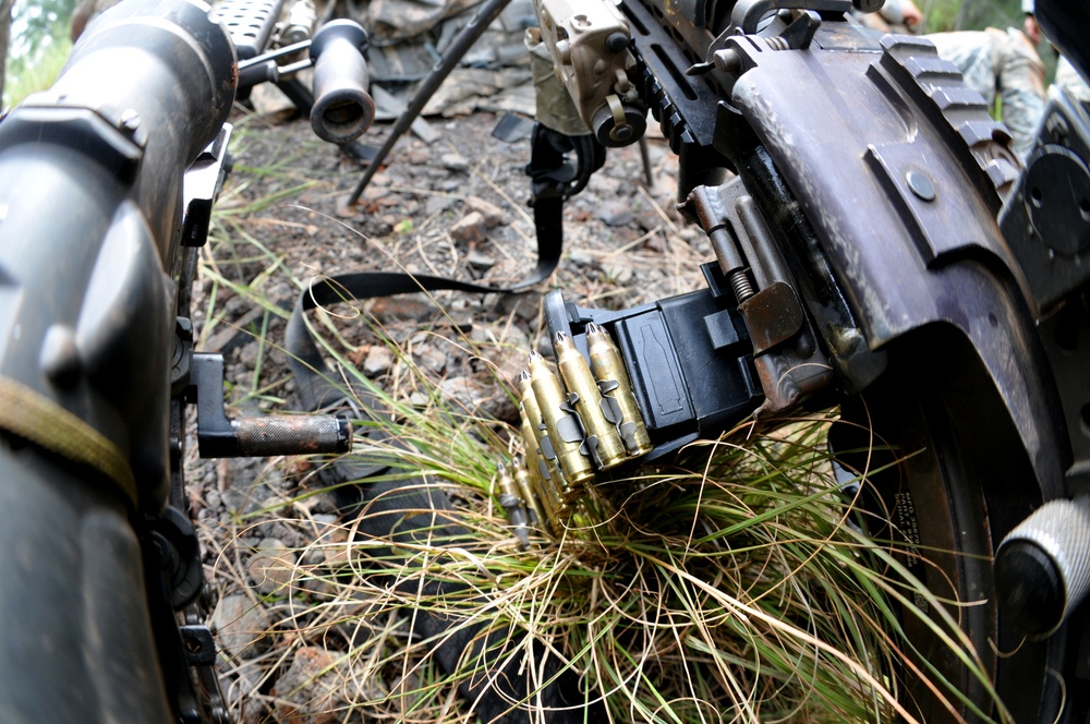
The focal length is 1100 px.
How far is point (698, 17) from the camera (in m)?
0.435
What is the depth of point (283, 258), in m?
0.643
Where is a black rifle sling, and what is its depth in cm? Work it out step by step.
Location: (392, 284)
Edges: (290, 364), (604, 155)
Apparent size = √((604 − 290)² + (364 − 155)²) = 377 px
True size ≈ 20.1 cm
Distance = focal length × true size ÷ apparent size = 1100 × 20.1 ÷ 377 = 58.6 cm
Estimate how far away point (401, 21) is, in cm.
81.5
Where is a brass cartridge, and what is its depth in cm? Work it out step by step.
Location: (537, 449)
Edges: (521, 374), (555, 514)
Apparent size = √((555 − 521)² + (514 − 374)²) = 144 px
True size ≈ 5.3 cm
Distance = focal length × true size ÷ apparent size = 1100 × 5.3 ÷ 144 = 40.5 cm
